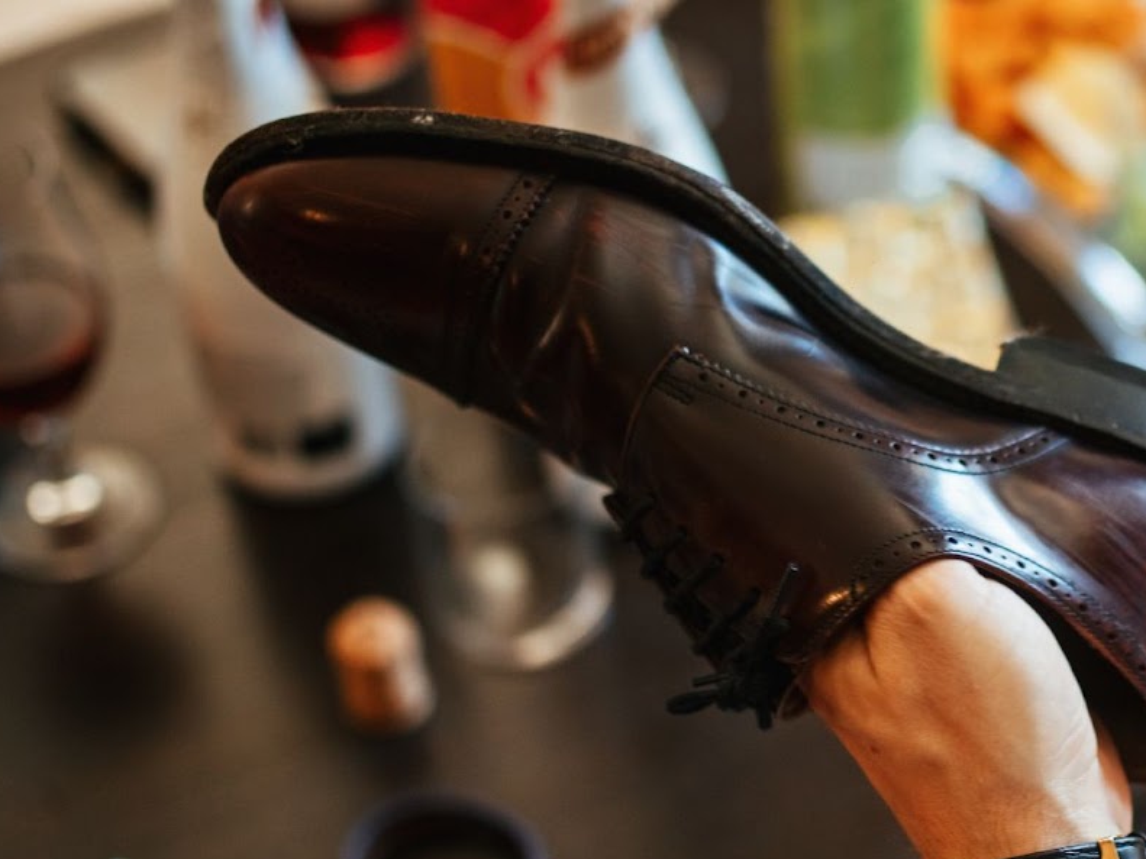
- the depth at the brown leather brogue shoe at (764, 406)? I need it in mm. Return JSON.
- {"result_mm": 671}
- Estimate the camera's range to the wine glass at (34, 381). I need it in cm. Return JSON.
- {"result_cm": 87.2}
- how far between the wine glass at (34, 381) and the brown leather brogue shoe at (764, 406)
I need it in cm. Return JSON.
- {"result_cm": 31.4}
